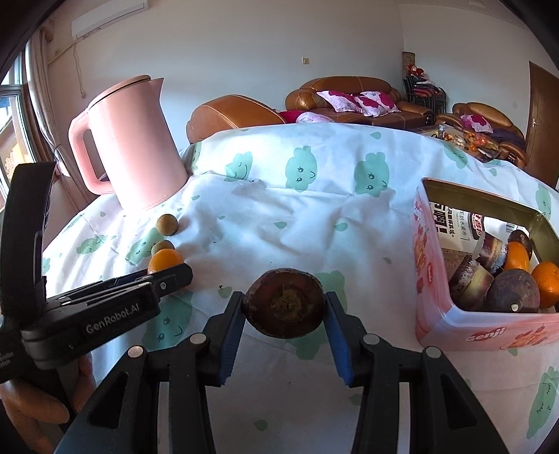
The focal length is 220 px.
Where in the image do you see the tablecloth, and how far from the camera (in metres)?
(315,217), 0.218 metres

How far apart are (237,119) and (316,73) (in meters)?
2.028

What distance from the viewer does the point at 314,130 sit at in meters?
0.276

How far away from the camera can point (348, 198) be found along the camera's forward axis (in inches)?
8.99

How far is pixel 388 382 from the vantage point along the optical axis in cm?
4.6

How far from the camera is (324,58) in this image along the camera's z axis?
2.200 meters

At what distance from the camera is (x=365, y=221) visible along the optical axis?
203mm

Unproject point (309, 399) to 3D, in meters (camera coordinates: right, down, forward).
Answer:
(0.017, 0.098, 0.094)

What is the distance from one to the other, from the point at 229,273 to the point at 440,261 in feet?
0.527

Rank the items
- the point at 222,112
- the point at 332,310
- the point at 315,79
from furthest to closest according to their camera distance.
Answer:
the point at 315,79, the point at 222,112, the point at 332,310

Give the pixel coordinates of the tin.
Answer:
(453, 305)

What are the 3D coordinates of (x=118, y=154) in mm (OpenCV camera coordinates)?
(-246, -116, 251)

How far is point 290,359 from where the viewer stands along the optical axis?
0.117 metres

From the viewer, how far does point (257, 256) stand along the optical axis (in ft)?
0.625

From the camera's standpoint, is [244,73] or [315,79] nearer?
[244,73]

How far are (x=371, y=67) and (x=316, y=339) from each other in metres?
3.891

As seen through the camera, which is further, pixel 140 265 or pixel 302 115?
pixel 302 115

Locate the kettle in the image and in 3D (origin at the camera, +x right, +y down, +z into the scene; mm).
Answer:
[135,147], at (-216, -124, 259)

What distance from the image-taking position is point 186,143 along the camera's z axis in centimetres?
202.6

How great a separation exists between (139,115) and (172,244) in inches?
8.50
